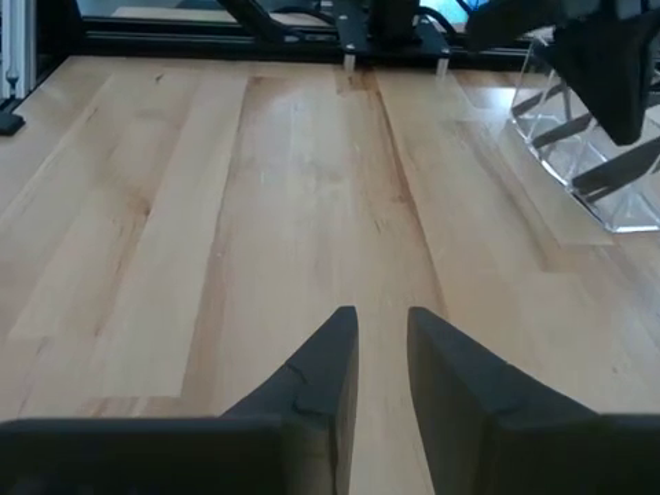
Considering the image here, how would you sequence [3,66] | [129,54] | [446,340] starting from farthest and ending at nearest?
[129,54]
[3,66]
[446,340]

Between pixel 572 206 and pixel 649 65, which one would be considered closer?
pixel 649 65

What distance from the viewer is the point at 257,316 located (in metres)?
0.243

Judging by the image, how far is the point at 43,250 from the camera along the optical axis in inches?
10.72

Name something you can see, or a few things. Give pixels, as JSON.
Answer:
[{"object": "clear plastic holder", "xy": [590, 162]}]

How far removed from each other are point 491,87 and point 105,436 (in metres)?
0.528

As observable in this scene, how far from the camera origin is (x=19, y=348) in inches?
8.76

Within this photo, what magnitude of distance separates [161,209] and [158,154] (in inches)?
2.78

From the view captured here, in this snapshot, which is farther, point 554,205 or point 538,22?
point 554,205

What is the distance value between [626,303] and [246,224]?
241 mm

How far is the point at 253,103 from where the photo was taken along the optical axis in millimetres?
427

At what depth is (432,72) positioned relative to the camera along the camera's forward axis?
506mm

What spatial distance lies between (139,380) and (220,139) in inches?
8.83

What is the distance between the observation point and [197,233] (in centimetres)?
29.0

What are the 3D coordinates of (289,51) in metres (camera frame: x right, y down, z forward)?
(-0.045, -0.219, 0.500)

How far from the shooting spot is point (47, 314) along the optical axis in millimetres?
238

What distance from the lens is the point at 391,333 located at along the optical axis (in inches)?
9.41

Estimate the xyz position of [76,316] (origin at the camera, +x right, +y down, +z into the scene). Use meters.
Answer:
(-0.133, 0.037, 0.238)
